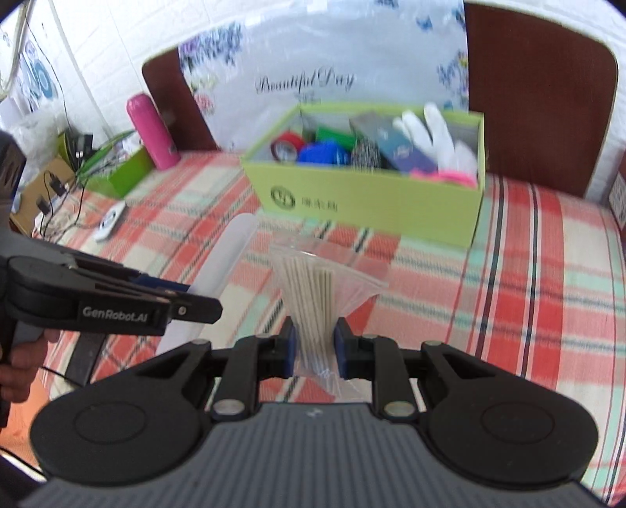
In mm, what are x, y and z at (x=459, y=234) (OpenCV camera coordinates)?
(149, -19, 272)

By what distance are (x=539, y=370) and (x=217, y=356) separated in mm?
271

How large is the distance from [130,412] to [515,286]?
0.318m

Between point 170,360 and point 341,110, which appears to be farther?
point 341,110

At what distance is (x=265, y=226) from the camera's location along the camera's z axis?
1.245 feet

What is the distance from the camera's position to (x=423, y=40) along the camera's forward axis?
10.23 inches

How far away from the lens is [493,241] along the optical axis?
28.3cm

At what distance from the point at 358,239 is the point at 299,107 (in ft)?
0.775

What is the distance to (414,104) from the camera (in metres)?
0.334

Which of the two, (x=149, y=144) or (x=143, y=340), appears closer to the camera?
(x=143, y=340)

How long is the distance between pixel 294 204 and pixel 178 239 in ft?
0.636

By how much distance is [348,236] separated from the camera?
338mm

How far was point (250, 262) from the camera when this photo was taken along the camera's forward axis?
34.8 cm

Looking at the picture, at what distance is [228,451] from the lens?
0.043 m

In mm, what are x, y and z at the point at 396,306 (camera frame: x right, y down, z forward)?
(81, 52, 272)

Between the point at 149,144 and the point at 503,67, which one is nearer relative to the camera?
the point at 503,67

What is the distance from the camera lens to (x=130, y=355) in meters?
0.295

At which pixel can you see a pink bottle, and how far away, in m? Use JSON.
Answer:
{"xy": [151, 131], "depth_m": 0.529}
